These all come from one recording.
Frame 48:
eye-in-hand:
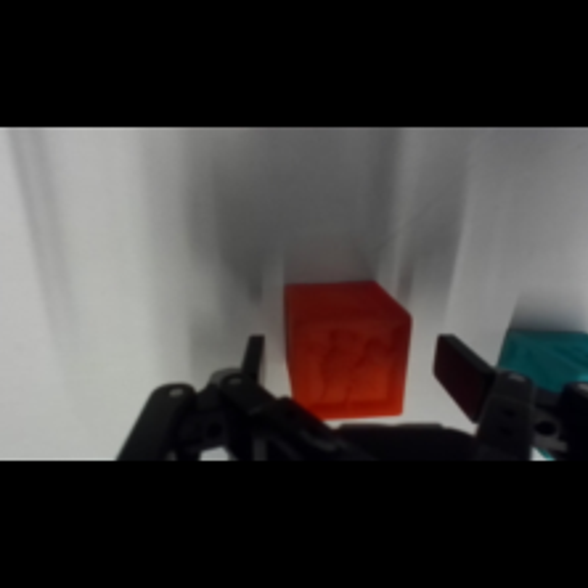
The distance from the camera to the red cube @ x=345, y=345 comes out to 15 cm.
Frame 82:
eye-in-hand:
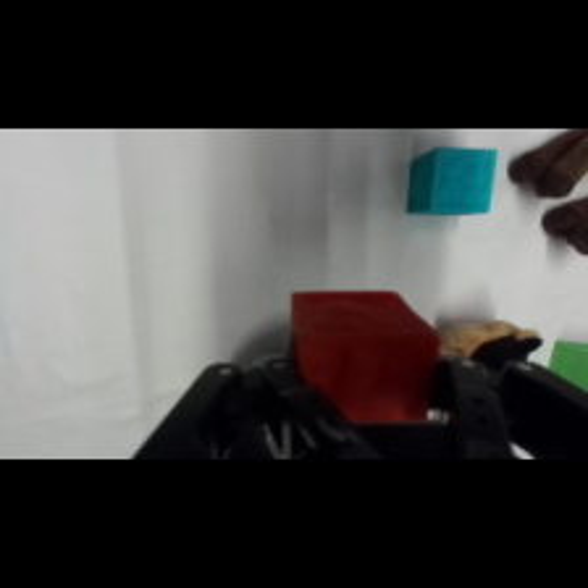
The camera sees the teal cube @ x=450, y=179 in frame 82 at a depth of 28 cm.
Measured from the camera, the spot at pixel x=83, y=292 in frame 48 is 18 cm away.
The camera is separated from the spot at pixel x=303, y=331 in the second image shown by 12 cm.
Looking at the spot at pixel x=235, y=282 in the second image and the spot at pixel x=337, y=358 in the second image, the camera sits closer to the spot at pixel x=337, y=358 in the second image.
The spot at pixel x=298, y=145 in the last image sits 32 cm from the camera.
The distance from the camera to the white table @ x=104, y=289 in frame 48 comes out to 18 cm.
